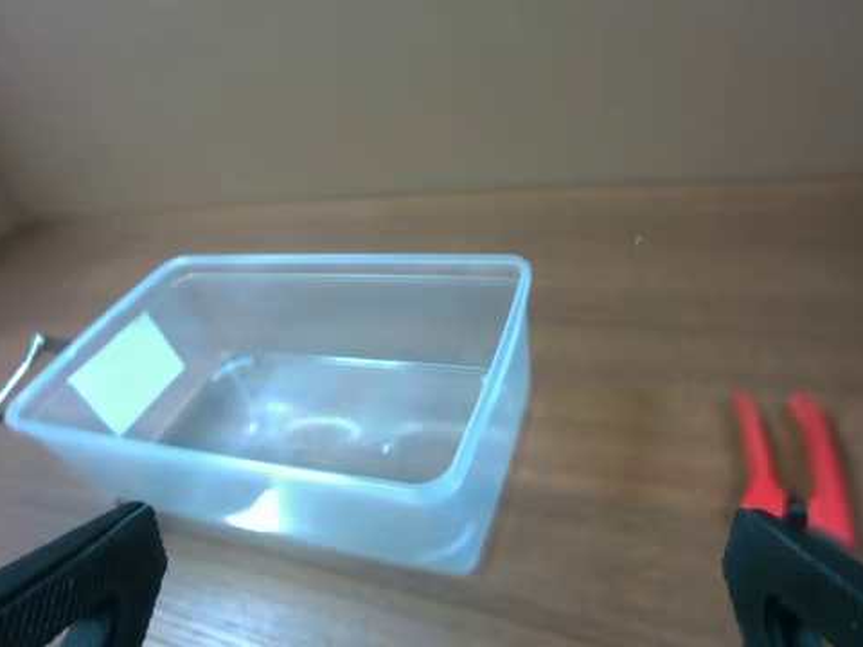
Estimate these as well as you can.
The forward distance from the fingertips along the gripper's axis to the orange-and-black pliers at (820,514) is 16cm.
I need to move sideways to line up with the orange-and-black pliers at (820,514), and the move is 19cm to the right.
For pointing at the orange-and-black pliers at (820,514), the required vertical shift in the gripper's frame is down.
